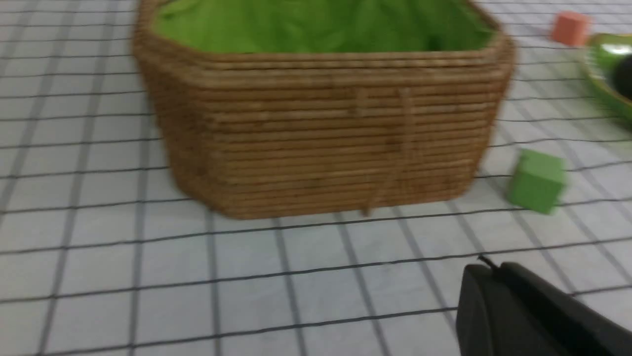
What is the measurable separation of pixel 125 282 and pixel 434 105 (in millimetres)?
228

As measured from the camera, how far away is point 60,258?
11.34 inches

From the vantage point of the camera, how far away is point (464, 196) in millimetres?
370

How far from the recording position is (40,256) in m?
0.288

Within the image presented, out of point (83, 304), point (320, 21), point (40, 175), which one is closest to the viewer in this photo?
point (83, 304)

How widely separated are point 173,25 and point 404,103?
19.1cm

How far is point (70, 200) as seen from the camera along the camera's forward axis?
0.325 meters

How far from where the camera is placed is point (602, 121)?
47.9 centimetres

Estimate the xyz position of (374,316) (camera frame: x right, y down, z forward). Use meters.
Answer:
(0.034, 0.083, 0.278)

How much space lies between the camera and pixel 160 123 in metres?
0.278

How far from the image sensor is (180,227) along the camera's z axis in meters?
0.315

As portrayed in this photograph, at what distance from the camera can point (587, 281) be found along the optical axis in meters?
0.315

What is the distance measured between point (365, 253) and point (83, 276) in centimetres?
18.3

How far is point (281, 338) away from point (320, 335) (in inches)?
0.91

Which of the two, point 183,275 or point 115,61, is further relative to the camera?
point 115,61

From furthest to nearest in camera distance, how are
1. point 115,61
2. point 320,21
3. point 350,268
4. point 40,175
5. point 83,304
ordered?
point 115,61, point 320,21, point 40,175, point 350,268, point 83,304

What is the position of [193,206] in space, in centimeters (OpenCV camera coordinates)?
(-9.2, 1.7, 32.9)

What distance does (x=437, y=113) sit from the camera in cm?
30.1

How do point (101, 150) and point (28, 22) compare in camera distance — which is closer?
point (101, 150)

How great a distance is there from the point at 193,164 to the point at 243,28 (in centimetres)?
16.3

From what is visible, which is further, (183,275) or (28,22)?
(28,22)

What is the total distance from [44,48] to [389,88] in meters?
0.398

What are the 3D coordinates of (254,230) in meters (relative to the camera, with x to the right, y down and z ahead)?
(-0.046, 0.034, 0.319)
